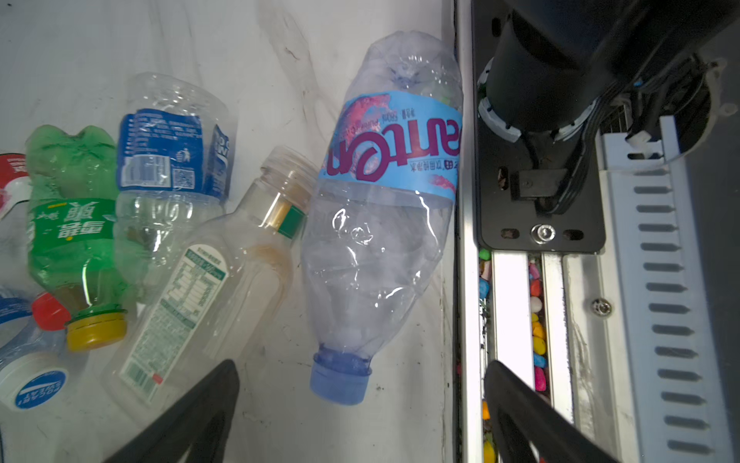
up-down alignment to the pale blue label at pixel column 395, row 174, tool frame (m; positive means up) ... 0.049
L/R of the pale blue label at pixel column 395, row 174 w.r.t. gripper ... right
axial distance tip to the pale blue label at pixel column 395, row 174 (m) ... 0.073
